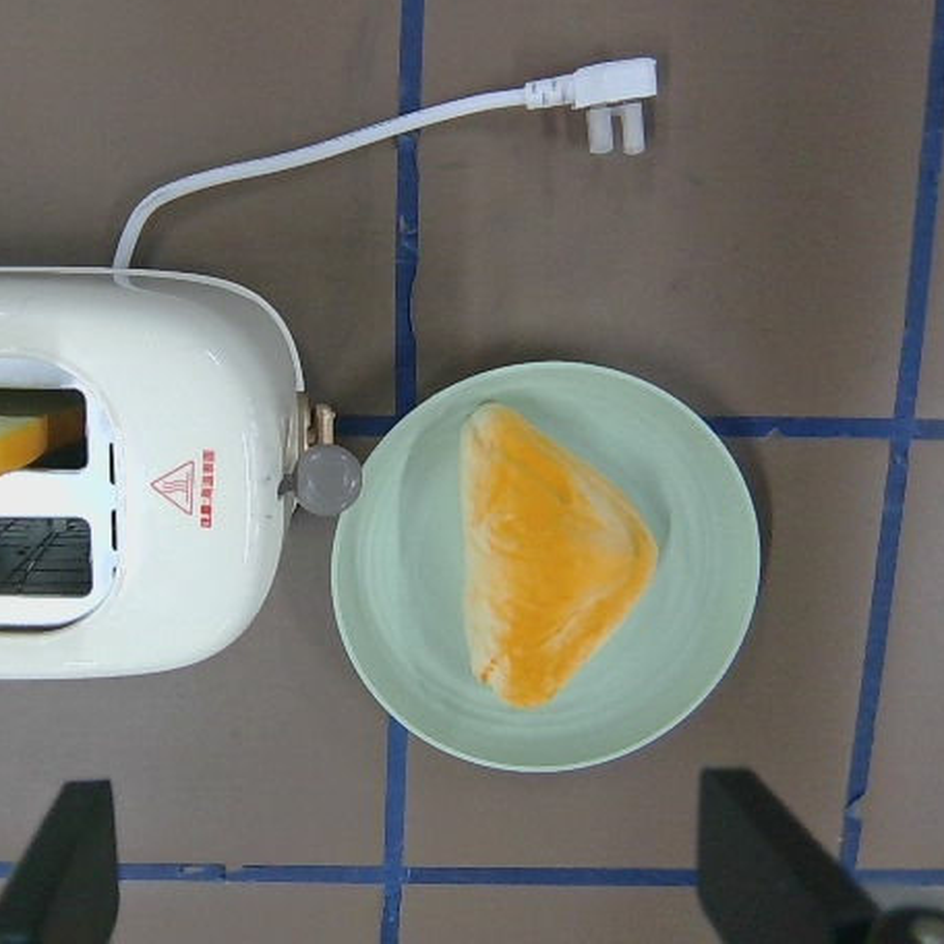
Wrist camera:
- What forward advance puts the fingertips level with the grey knob (metres)?
= 0.165
- What's the distance from the claw tips to the white toaster at (121, 555) (metres)?
= 0.165
- Sideways distance, fingertips to the grey knob (metres)?
= left 0.013
